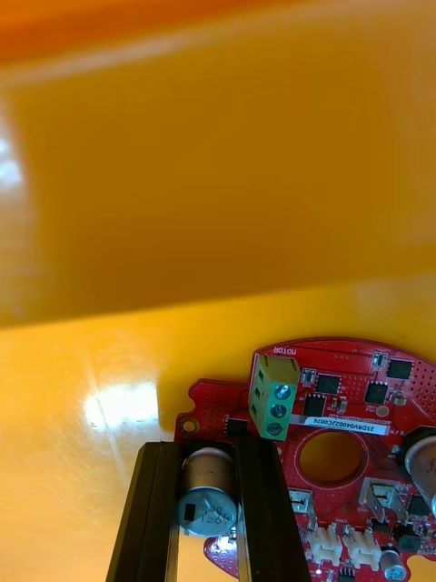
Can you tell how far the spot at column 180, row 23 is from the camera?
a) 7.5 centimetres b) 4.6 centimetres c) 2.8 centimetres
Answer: a) 7.5 centimetres
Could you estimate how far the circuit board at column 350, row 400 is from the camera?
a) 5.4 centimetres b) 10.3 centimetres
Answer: b) 10.3 centimetres
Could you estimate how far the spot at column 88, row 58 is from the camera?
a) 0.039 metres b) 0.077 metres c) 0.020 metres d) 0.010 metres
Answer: b) 0.077 metres
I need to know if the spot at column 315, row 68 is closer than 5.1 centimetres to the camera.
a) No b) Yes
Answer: a) No
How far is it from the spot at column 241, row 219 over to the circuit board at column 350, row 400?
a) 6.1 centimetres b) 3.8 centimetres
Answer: a) 6.1 centimetres
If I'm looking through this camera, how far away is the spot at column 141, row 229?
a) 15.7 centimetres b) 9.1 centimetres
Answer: b) 9.1 centimetres
